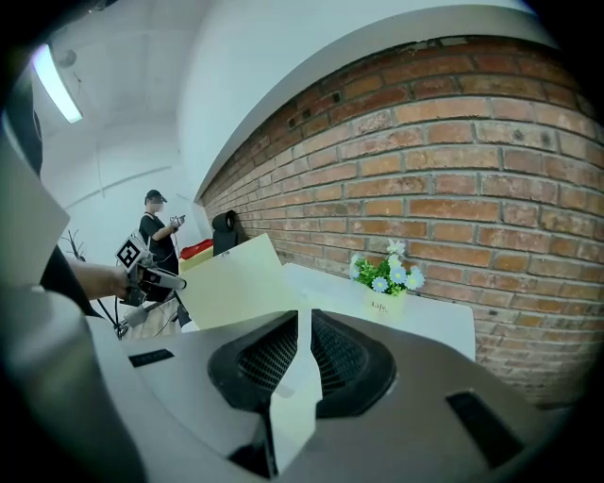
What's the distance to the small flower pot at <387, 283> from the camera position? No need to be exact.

Around 12 inches

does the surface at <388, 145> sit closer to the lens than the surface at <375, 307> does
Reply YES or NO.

YES

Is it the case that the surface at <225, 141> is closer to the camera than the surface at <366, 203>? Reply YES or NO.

NO

